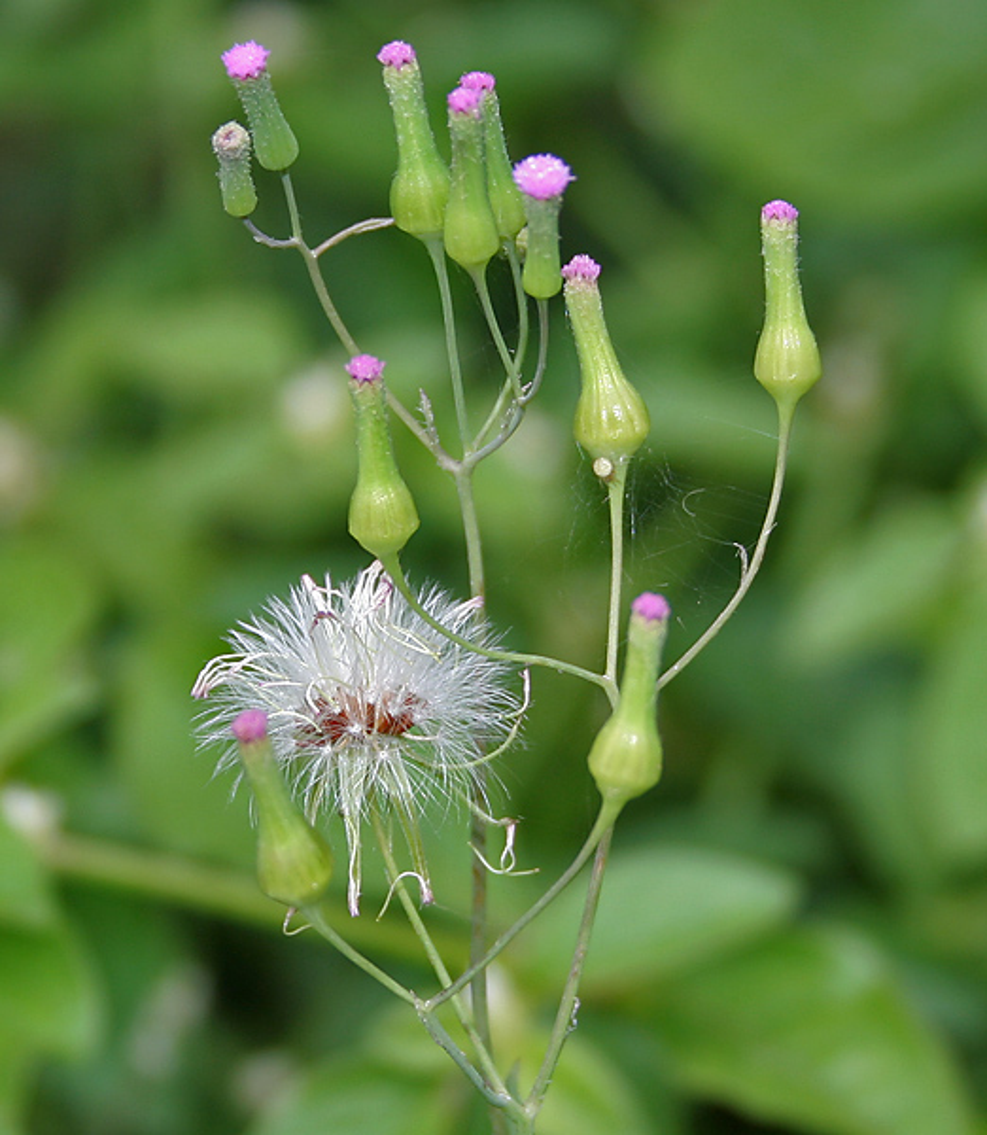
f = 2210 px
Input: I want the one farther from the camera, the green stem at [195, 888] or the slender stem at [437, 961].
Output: the green stem
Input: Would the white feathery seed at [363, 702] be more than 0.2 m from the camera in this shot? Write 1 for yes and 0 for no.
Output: 0
